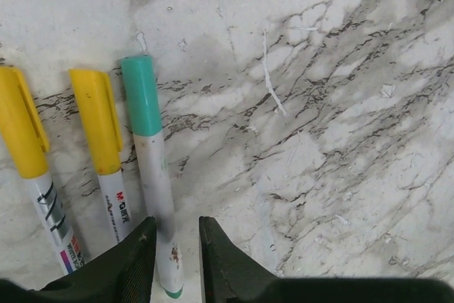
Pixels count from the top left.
(1) width of the pen located at (136, 67)?
Solution: Around 12 mm across.
(2) Can you tell how far the pen located at (136, 67) is from the camera?
Solution: Estimated at 123 mm.
(3) What's the z-distance of the yellow cap located at (1, 81) from the camera?
Solution: Around 107 mm.
